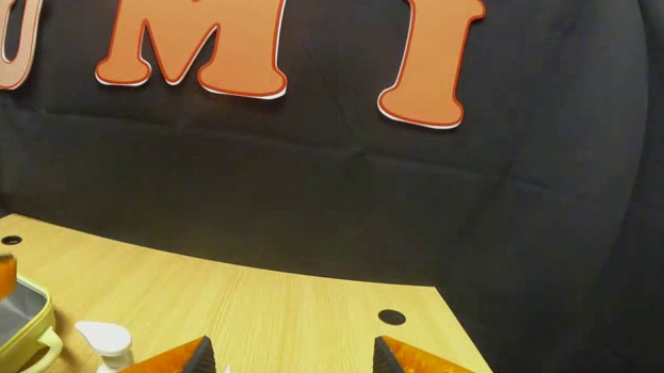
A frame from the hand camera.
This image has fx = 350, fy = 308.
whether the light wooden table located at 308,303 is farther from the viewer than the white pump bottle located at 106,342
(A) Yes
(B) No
(A)
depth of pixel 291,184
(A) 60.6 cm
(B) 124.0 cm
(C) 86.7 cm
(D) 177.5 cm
(A)
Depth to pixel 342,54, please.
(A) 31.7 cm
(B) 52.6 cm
(B)
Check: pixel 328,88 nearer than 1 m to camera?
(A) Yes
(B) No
(A)
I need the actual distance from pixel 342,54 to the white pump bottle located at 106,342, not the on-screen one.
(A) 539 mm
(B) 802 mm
(A)
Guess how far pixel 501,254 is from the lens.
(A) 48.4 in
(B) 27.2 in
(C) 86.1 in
(B)
